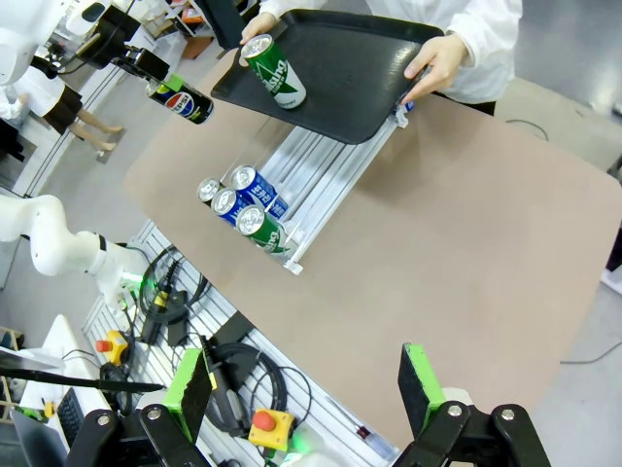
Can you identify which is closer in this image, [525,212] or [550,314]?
[550,314]

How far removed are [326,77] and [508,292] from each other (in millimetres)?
474

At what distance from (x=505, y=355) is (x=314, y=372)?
31.4 cm

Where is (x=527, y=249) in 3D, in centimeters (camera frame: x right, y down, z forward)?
(35.2, 1.3, 50.6)

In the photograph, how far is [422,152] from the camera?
2.102 feet

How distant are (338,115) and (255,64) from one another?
15.3 centimetres

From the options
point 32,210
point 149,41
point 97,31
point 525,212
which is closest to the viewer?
point 97,31

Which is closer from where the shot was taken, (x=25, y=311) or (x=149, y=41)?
(x=25, y=311)

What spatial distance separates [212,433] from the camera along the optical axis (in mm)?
751

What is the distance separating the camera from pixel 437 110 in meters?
0.661

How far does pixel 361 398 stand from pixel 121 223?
8.292ft

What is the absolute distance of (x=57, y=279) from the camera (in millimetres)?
2658

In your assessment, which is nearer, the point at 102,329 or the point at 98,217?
the point at 102,329

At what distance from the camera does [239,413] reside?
2.314ft

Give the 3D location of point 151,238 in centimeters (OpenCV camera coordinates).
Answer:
(-52.1, -0.9, 106.4)

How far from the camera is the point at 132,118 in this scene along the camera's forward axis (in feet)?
9.969

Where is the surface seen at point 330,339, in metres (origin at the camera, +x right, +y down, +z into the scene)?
(0.032, 0.164, 0.582)

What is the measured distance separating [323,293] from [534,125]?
1.548 m

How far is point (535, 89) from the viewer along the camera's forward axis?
1532mm

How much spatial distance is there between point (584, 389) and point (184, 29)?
4020 mm

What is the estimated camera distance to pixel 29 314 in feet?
8.910

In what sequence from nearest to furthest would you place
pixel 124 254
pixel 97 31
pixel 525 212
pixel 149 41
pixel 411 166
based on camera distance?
1. pixel 97 31
2. pixel 525 212
3. pixel 411 166
4. pixel 124 254
5. pixel 149 41

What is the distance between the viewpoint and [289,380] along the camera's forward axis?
0.735 meters
